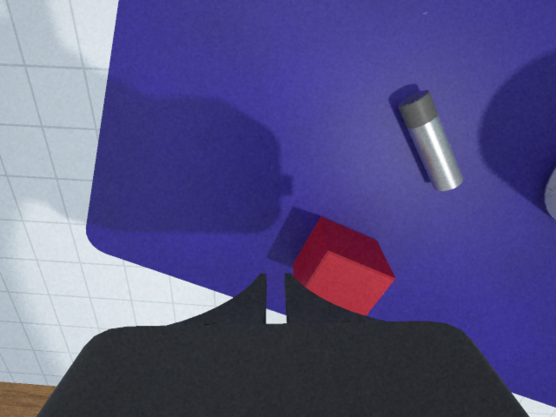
* **measured depth of pixel (271,114):** 157 mm
* **farther target (pixel (139,108), pixel (291,248)):** Pixel (291,248)
* **larger camera distance the battery at (431,141) or pixel (44,198):** Pixel (44,198)
